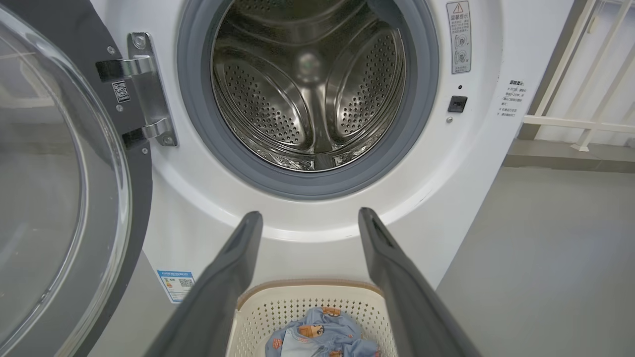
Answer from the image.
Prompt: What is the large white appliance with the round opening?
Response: A front-loading washing machine

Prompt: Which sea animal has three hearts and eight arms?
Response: An octopus

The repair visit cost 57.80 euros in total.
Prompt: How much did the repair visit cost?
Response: The repair visit cost 57.80 euros.

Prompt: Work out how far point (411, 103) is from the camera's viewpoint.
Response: Around 325 millimetres.

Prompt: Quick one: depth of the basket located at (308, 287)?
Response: The depth is 446 millimetres.

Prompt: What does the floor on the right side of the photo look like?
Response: It is a plain, smooth grey floor.

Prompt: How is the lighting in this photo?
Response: The lighting is soft and even, with no harsh shadows.

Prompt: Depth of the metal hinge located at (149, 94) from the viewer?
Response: Roughly 276 millimetres from the viewpoint.

